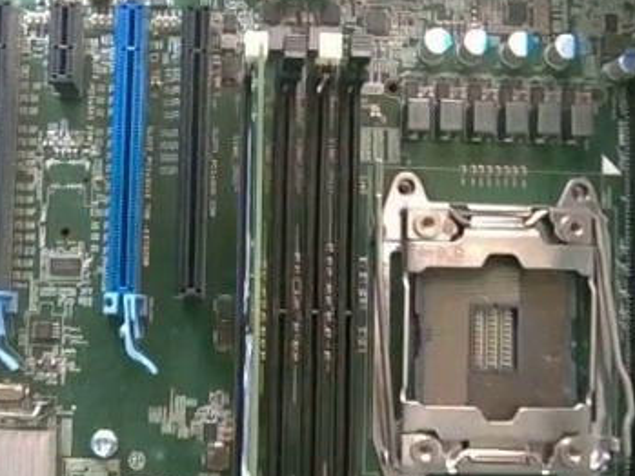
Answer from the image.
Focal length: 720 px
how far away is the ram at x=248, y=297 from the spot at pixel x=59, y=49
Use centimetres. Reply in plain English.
The ram at x=248, y=297 lies at a distance from the spot at pixel x=59, y=49 of about 9.5 centimetres.
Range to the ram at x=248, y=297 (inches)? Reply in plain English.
The distance from the camera to the ram at x=248, y=297 is 8.3 inches.
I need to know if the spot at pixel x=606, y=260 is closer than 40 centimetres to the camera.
yes
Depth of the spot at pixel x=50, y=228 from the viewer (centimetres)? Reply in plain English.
Relative to the camera, the spot at pixel x=50, y=228 sits at a depth of 21.6 centimetres.
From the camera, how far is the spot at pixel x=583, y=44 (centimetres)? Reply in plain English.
From the lens, the spot at pixel x=583, y=44 is about 24.8 centimetres away.
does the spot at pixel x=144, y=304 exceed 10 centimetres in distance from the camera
yes
